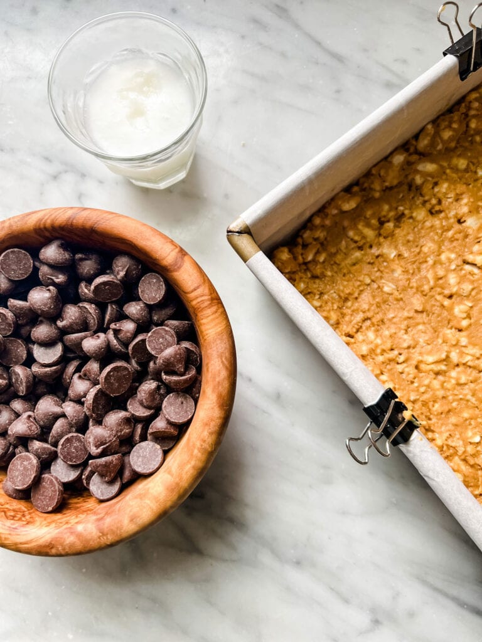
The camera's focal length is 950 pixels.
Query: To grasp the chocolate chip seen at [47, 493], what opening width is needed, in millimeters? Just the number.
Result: 17
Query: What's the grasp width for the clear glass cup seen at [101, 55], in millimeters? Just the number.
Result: 78
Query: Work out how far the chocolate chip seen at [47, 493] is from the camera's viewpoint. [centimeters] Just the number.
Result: 41.0
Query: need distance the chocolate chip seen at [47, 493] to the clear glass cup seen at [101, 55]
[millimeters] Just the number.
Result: 216
